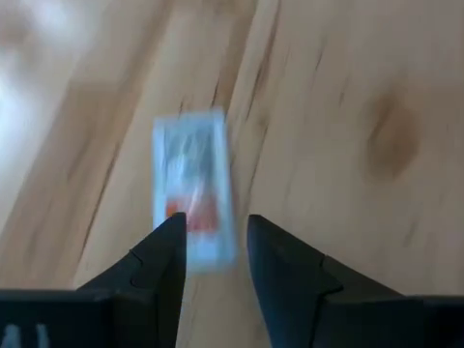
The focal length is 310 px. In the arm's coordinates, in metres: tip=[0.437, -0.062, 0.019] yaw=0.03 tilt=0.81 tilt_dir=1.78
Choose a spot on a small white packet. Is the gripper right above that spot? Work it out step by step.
Small white packet: pixel (192, 192)
Where the gripper would land: (225, 238)
Error right in the image ≈ -0.012 m
Error up in the image ≈ 0.018 m
Image right, in the arm's axes = (cos(yaw), sin(yaw)) = (cos(0.03), sin(0.03)) = (1.000, 0.030)
Image up, in the arm's axes = (-sin(yaw), cos(yaw)) = (-0.030, 1.000)
Move = error right × image right + error up × image up = -0.012 × (1.000, 0.030) + 0.018 × (-0.030, 1.000) = (-0.013, 0.018) m
Target = tip + move = (0.437, -0.062) + (-0.013, 0.018) = (0.424, -0.044) m
Distance to move = √((-0.013)² + 0.018²) = 0.022 m
Lined up (within 0.02 m)? 0.022 ≥ 0.02, so no
